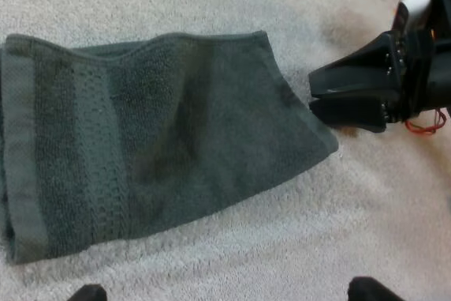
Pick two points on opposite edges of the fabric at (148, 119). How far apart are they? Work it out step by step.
Actual size ≈ 13.8 cm
Edge pixels: (131, 43), (173, 226)
Size in pixels = √((173 − 131)² + (226 − 43)²) = 188 px
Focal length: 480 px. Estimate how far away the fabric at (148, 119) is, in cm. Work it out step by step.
Distance from the camera = focal length × actual size ÷ size in pixels = 480 × 13.8 ÷ 188 = 35.2 cm
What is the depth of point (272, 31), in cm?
45.9
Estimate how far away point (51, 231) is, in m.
0.280
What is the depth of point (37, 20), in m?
0.320
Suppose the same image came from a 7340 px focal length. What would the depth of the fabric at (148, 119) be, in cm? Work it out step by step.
Distance from the camera = focal length × actual size ÷ size in pixels = 7340 × 13.8 ÷ 188 = 538.8 cm
